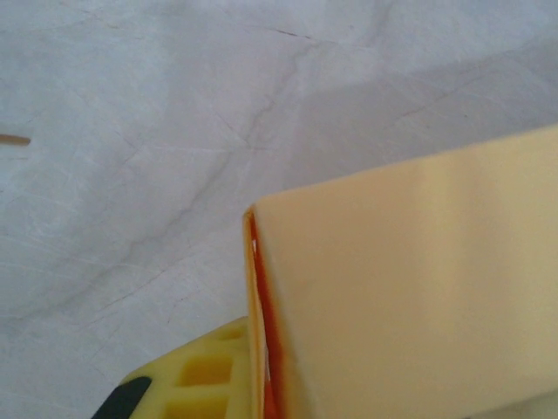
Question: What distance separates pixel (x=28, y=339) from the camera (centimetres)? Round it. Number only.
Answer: 14

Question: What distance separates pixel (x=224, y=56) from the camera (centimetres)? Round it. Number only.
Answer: 18

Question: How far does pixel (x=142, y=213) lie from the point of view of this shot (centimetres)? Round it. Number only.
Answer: 16

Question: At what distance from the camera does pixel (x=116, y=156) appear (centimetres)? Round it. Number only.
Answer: 16

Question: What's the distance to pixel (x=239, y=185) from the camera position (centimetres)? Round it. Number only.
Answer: 16

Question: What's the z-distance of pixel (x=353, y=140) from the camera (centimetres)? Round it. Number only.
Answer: 17

